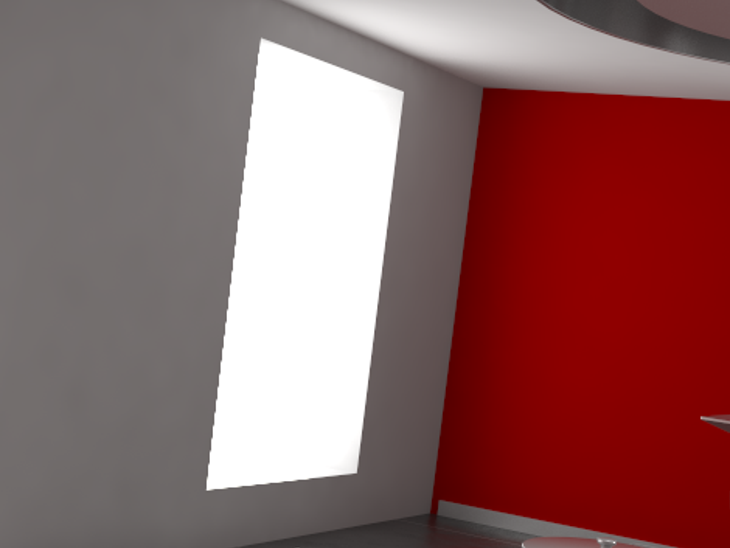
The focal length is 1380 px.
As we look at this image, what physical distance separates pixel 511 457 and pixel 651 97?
7.38 ft

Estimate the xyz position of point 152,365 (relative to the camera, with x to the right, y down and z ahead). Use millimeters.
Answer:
(-905, 398, 6068)

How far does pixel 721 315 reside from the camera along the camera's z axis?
24.5ft

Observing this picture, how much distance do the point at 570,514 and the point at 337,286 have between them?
188 centimetres

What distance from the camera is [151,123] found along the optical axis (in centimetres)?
591

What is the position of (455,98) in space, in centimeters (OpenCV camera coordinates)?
(53, -102, 807)

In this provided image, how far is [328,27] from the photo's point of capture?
692 cm

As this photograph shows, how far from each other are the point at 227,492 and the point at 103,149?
1.82m

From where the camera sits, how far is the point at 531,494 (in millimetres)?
7978

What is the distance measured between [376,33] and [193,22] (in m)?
1.27

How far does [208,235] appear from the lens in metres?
6.30

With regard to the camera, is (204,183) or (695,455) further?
(695,455)

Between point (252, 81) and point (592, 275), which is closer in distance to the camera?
point (252, 81)

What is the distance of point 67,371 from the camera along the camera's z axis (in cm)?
564

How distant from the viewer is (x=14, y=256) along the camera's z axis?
5.36 m

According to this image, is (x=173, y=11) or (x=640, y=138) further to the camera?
(x=640, y=138)

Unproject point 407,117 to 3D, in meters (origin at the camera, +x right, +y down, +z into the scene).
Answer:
(0.24, -0.86, 7.64)

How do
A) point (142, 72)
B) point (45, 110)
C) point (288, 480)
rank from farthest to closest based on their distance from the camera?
point (288, 480), point (142, 72), point (45, 110)

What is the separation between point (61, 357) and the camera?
18.4 ft

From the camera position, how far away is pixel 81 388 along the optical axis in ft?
18.8

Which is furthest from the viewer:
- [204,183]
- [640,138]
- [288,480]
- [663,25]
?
[640,138]

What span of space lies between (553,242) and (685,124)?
3.38 feet

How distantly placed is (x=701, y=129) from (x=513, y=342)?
1.66 m
